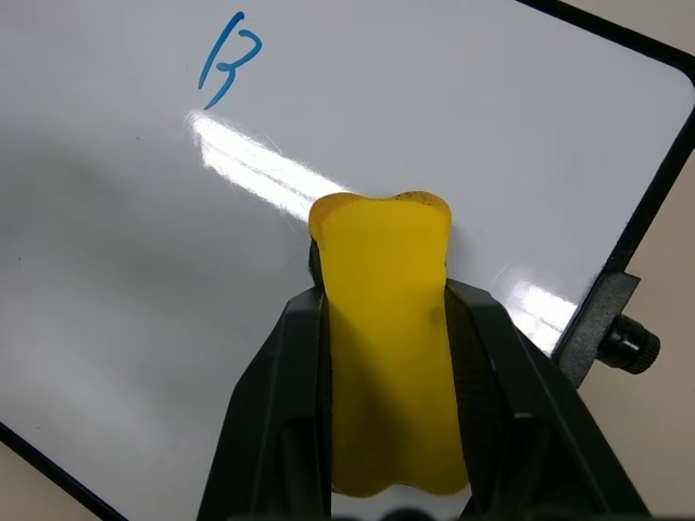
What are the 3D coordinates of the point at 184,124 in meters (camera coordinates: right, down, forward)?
(-0.049, -0.043, 0.134)

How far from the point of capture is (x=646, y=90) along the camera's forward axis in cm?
11.4

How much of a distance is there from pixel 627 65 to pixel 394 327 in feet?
0.319

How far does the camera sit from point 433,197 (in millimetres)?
107

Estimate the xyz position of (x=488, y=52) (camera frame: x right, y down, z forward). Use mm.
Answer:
(42, -60, 123)

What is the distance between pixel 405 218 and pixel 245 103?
6.6cm

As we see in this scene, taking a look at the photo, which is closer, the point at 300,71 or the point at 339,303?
the point at 339,303

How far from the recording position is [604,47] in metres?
0.117

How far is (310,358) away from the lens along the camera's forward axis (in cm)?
7.1

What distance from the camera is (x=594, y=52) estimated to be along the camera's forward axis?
0.385 ft

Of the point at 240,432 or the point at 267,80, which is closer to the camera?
the point at 240,432

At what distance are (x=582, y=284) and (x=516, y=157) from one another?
39 millimetres

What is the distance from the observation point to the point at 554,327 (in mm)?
115

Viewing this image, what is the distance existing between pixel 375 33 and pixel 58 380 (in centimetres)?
14.1

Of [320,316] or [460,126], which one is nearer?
[320,316]

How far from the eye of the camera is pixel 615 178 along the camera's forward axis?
11.4 cm

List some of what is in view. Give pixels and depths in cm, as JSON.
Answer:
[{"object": "small black knob", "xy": [630, 345], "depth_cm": 10.4}, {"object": "eraser", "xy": [386, 347], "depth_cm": 9.3}]

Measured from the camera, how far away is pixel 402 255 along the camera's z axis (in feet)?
0.323
